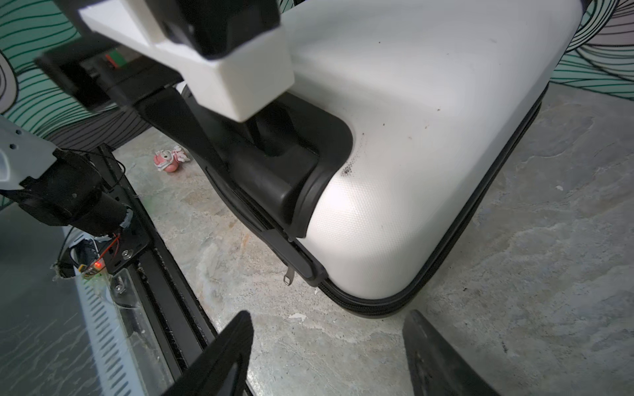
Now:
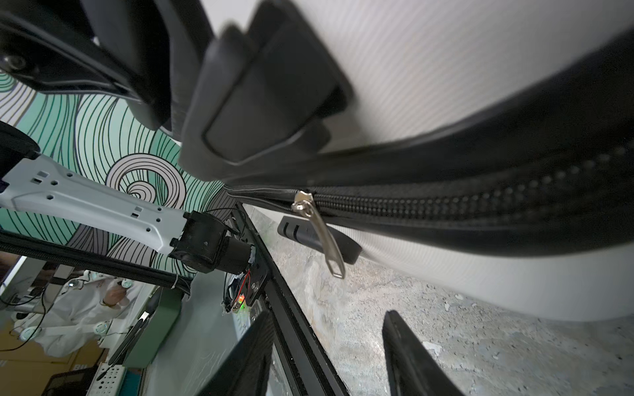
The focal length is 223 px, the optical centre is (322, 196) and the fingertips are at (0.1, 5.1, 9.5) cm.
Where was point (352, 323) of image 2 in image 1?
[242, 299]
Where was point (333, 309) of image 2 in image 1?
[225, 286]
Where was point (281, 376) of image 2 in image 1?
[152, 343]
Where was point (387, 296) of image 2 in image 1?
[276, 281]
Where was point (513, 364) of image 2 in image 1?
[341, 325]
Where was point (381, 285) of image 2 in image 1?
[274, 273]
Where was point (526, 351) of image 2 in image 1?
[348, 318]
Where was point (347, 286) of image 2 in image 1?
[243, 270]
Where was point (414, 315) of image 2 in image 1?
[293, 296]
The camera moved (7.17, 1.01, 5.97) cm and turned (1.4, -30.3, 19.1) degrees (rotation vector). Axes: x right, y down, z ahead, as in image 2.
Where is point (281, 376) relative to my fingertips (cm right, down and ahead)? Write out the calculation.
In image 1: (152, 343)
Lens distortion: small
Corrected for the turn = (152, 343) rotated by (-1.4, 30.3, -19.1) degrees = (338, 350)
Disparity in x = 338 - 281 = 57 px
Pixels from centre = 338 - 322 = 16 px
Depth = (focal length * move right - pixels from centre * move ahead) / disparity = (223 * 7.17 - 16 * 5.97) / 57 = (1598.91 - 95.52) / 57 = 1503.39 / 57 = 26.4 cm
Right of the camera ≈ -4.9 cm
Down from the camera ≈ 20.0 cm
From the fingertips = (right, down, depth) - fingertips = (-4.9, 20.0, 26.4) - (0.1, 5.1, 9.5) = (-5.0, 14.9, 16.9) cm
Between the fingers? no
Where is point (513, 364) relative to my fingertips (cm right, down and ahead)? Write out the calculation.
In image 1: (341, 325)
Lens distortion: small, but non-square pixels can throw off triangulation
Depth by eye ≈ 14.6 cm
Right of the camera ≈ 12.6 cm
Down from the camera ≈ 10.4 cm
From the fingertips = (right, down, depth) - fingertips = (12.6, 10.4, 14.6) - (0.1, 5.1, 9.5) = (12.5, 5.3, 5.1) cm
Between the fingers? no
